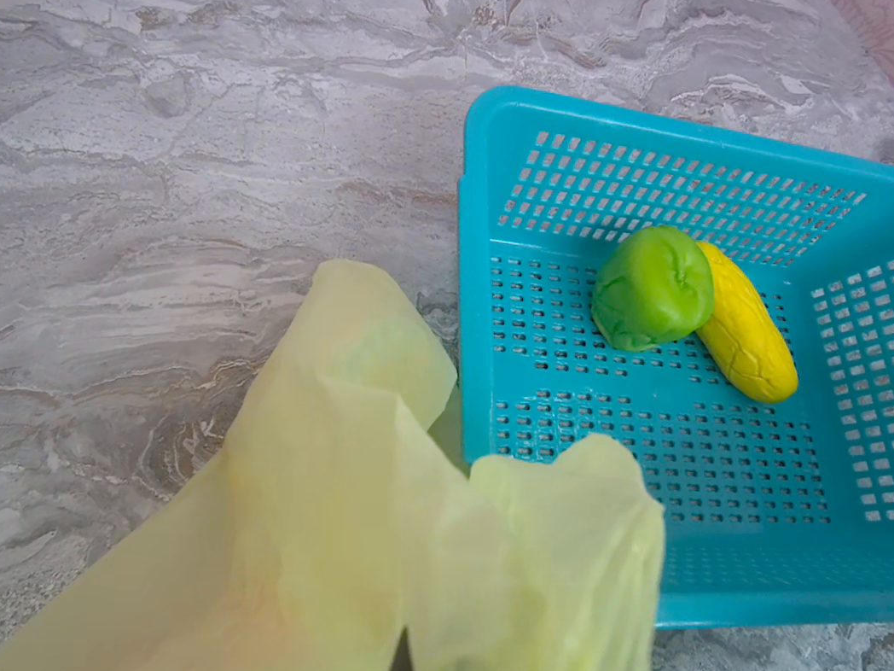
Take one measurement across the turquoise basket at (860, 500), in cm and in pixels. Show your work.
Physical size ≈ 26.2 cm
Edges: (761, 139), (769, 623)
Apparent size = sqrt((769 - 761)^2 + (623 - 139)^2) = 484 px
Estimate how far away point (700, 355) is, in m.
0.428
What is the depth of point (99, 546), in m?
0.295
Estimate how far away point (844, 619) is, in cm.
29.2
